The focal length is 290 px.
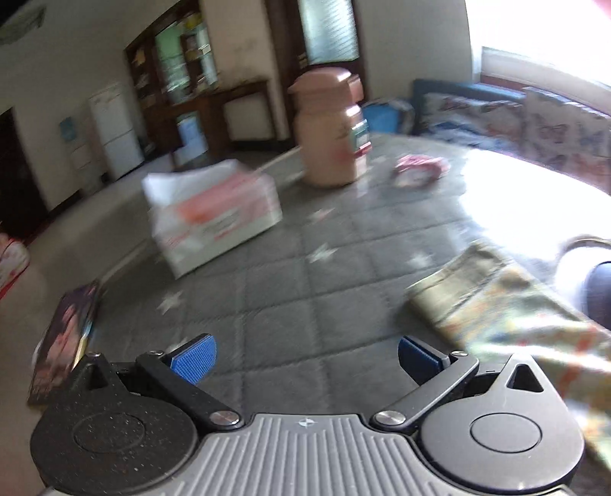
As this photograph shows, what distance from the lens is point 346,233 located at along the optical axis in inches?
11.32

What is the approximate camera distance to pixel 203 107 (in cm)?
247.3

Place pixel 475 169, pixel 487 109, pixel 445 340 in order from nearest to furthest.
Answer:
1. pixel 445 340
2. pixel 475 169
3. pixel 487 109

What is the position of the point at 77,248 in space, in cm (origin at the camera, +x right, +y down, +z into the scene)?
(-236.7, -20.9, 220.3)

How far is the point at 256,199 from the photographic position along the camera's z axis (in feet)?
0.955

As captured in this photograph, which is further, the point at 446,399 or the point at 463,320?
the point at 463,320

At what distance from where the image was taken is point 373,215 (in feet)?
1.005

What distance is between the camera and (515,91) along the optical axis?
1.182m

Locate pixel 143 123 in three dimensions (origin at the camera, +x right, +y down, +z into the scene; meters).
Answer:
(-2.641, -2.338, 3.551)

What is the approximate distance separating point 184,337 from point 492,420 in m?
0.221

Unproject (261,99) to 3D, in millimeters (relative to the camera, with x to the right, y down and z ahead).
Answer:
(-461, -1682, 2428)

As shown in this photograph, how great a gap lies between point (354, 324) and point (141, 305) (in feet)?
0.688

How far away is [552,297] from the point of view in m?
0.180

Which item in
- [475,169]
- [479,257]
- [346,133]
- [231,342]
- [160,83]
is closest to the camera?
[231,342]

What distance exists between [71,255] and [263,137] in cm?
236.2

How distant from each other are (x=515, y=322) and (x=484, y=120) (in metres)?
1.634

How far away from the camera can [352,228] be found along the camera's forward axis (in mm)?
292

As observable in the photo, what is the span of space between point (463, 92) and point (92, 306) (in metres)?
1.955

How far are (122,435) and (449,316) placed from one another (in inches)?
7.77

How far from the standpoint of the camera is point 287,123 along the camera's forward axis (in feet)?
8.271

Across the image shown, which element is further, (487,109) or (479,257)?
(487,109)

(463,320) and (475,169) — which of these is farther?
(475,169)

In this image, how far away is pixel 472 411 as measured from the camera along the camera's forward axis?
0.185 feet
